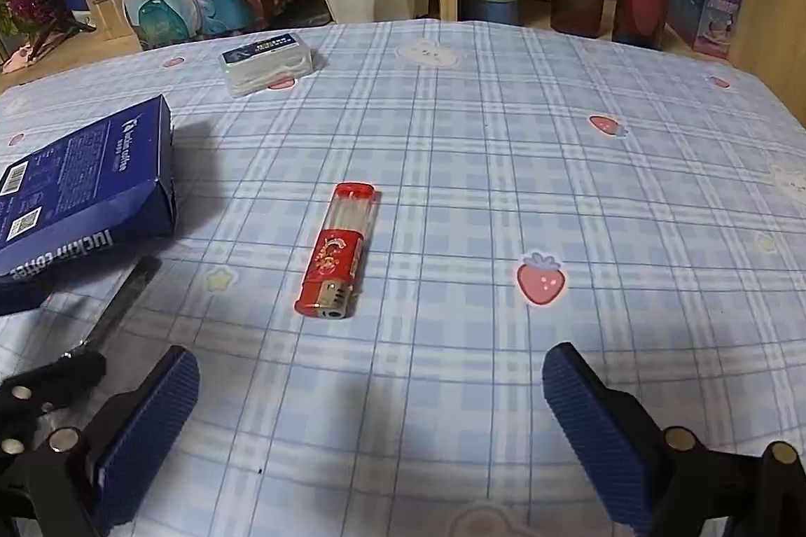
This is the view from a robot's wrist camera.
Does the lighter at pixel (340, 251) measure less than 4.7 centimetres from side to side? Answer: Yes.
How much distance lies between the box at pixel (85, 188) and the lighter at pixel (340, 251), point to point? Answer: That's roughly 16.2 centimetres.
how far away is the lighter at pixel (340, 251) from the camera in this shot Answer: That's 20.8 centimetres.
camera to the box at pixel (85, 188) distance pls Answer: Estimated at 21.8 centimetres.
